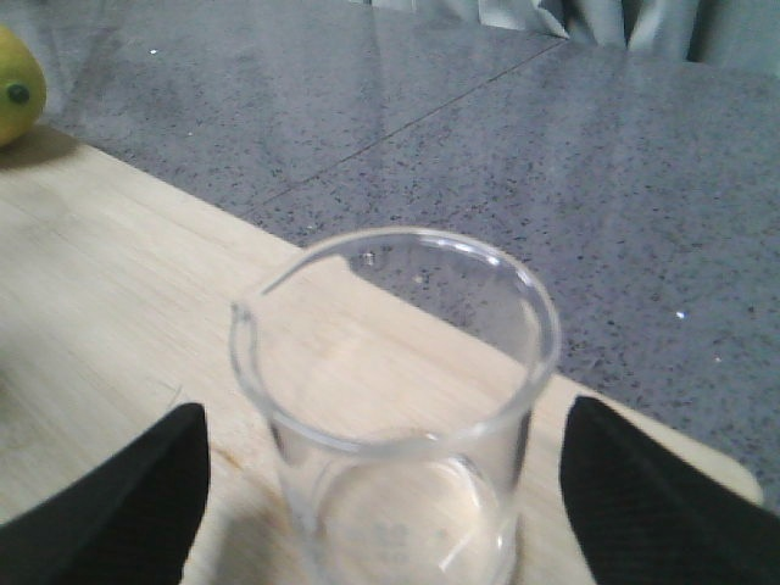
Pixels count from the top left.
Right now, the lemon is 24 cm from the gripper tips.
